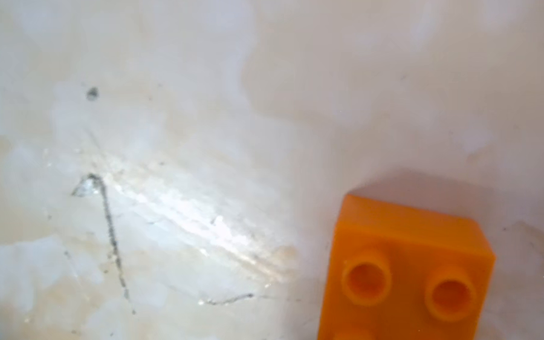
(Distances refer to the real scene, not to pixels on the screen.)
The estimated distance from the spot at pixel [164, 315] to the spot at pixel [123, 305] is 1.1 cm.
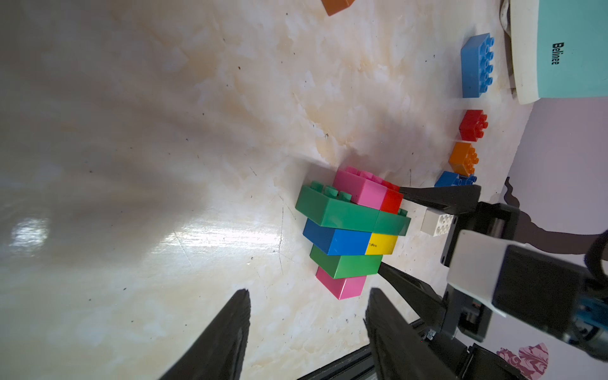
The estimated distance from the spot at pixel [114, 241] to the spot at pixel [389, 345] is 12.8 cm.
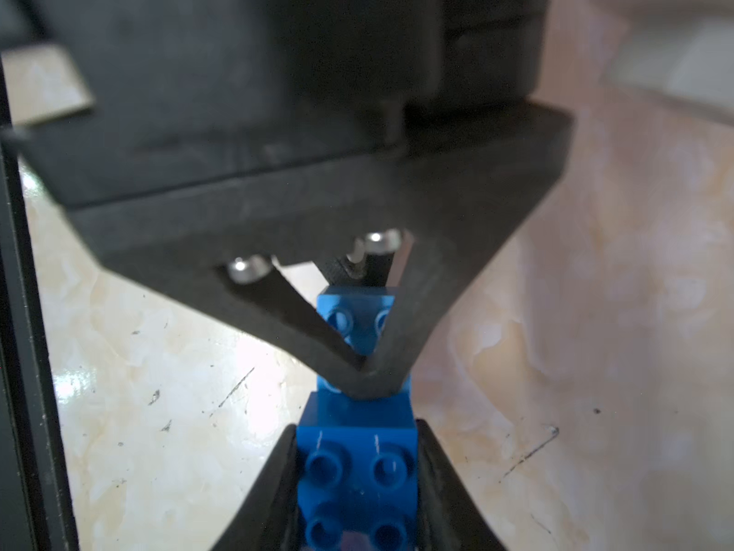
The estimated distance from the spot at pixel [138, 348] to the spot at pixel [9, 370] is 6.6 cm.
